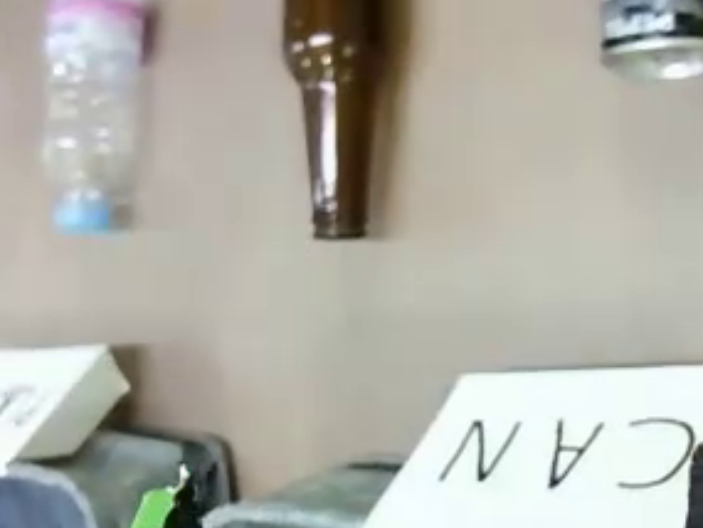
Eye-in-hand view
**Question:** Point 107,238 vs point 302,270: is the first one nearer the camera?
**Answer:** No.

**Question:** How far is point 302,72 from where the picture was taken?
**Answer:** Looks like 41.0 centimetres.

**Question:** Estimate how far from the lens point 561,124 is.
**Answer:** Depth: 38.7 centimetres.

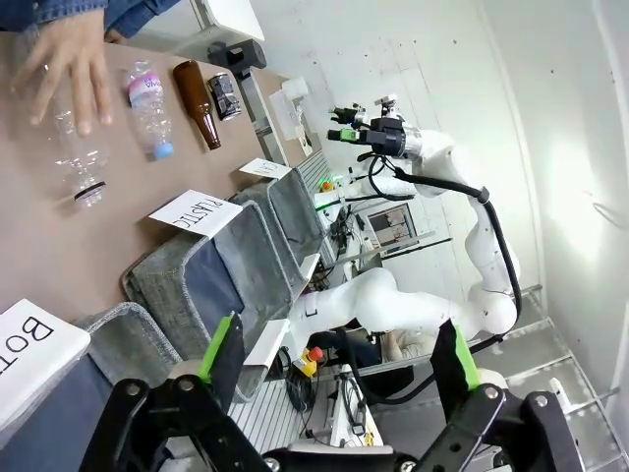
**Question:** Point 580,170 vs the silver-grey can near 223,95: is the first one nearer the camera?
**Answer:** No.

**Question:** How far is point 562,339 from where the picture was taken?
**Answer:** Looks like 276.9 centimetres.

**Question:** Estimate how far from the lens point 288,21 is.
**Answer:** Depth: 252.6 centimetres.

